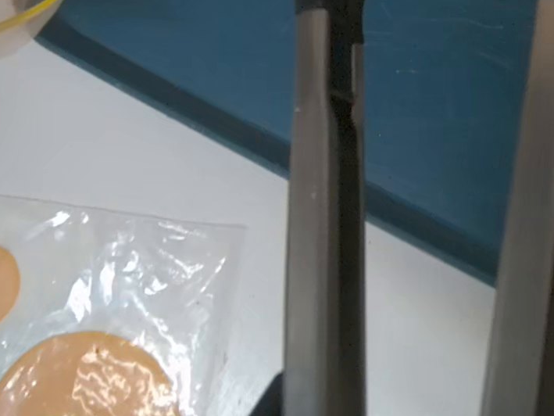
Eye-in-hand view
> What is the depth value of pixel 3,263? A rough figure will do.
That's 24 centimeters.
> Tell me which of pixel 32,317 and pixel 455,309 sits nearer to the lens.
Looks like pixel 455,309.
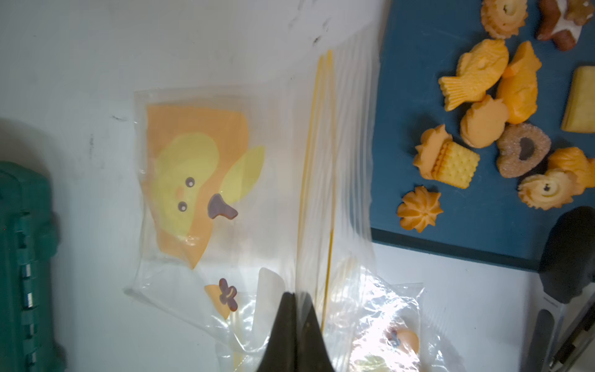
> What is the depth value of pixel 381,342? A rough figure will do.
That's 23 centimeters.
> Tell me which of pixel 466,261 and pixel 500,25 sits nearer to the lens.
Looks like pixel 500,25.
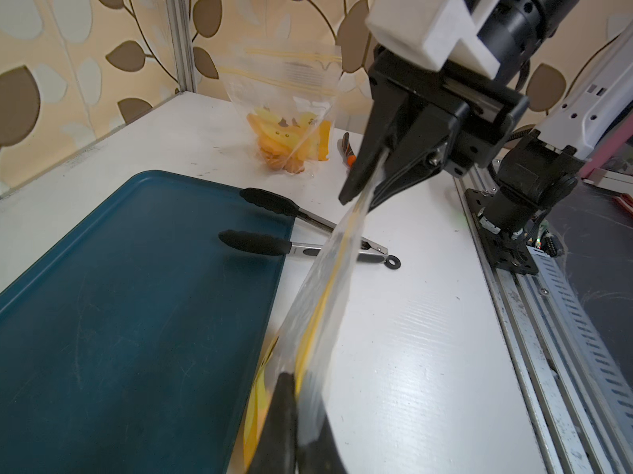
> What is the depth value of pixel 148,262? A rough figure will do.
That's 31 centimeters.
> Tell me which of pixel 32,186 and pixel 201,363 sits nearer to the lens.
Looks like pixel 201,363.
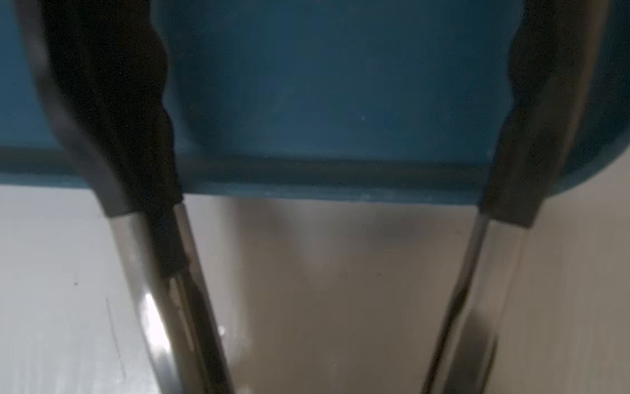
> What is the depth value of pixel 122,353? A rough figure will do.
That's 11 centimeters.
